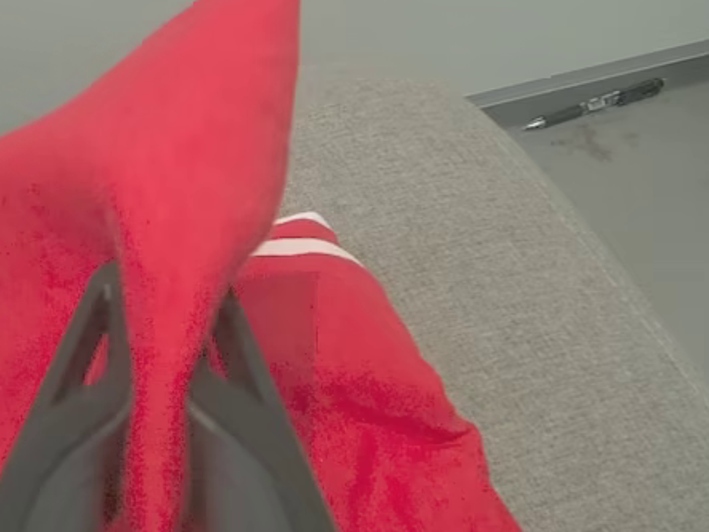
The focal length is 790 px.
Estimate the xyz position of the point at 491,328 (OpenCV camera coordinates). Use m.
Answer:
(0.044, 0.021, 0.293)

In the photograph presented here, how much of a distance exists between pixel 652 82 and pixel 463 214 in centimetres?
56.4

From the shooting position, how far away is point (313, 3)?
0.61 meters

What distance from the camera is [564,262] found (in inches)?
12.70

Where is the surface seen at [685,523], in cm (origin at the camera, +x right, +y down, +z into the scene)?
(9.1, 7.2, 26.0)

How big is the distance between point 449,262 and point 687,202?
51.8 cm

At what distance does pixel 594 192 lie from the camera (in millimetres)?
766

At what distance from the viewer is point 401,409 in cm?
22.9

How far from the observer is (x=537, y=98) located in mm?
784

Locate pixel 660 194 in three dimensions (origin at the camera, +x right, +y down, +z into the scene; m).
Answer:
(0.256, -0.064, 0.767)

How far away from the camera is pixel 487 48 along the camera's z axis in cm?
70.8

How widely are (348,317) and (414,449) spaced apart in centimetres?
4.1

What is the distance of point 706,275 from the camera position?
72.2 cm

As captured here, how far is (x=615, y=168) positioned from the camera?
782 mm

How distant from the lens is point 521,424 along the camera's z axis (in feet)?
0.89
